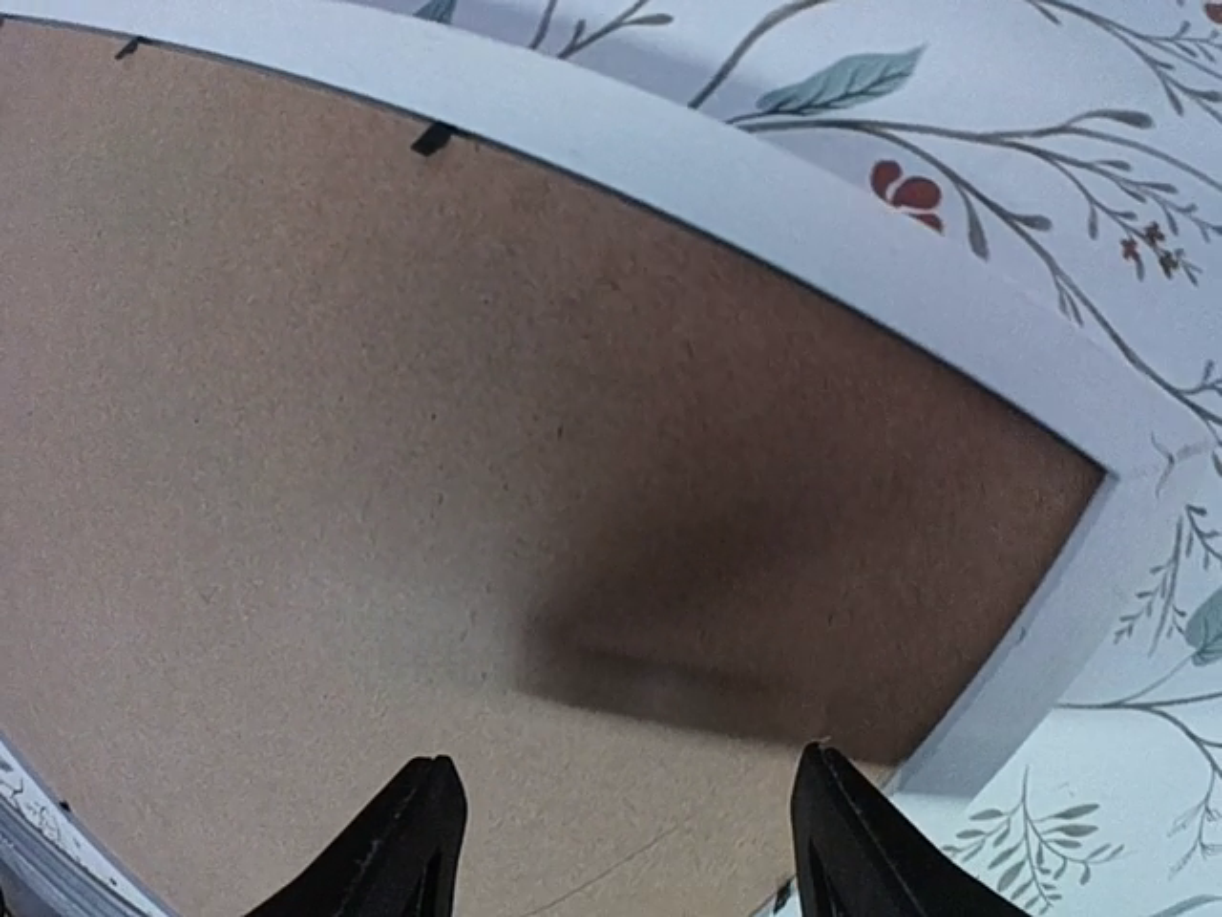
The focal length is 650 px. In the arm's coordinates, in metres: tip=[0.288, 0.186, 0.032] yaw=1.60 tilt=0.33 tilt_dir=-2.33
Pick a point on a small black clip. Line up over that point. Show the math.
Small black clip: at (434, 138)
Going straight down, the gripper lands at: (651, 712)
Offset right in the picture: about -0.036 m
Offset up in the picture: about 0.104 m
Picture right, in the arm's axes = (cos(yaw), sin(yaw)) = (cos(1.60), sin(1.60)) = (-0.029, 1.000)
Picture up, in the arm's axes = (-sin(yaw), cos(yaw)) = (-1.000, -0.029)
Move = offset right * picture right + offset up * picture up = -0.036 * (-0.029, 1.000) + 0.104 * (-1.000, -0.029) = (-0.103, -0.039) m
New position = tip + move = (0.288, 0.186) + (-0.103, -0.039) = (0.185, 0.147) m
Length of the move = sqrt((-0.103)^2 + (-0.039)^2) = 0.110 m
Lined up to begin with (within 0.02 m)? 0.110 >= 0.02, so no
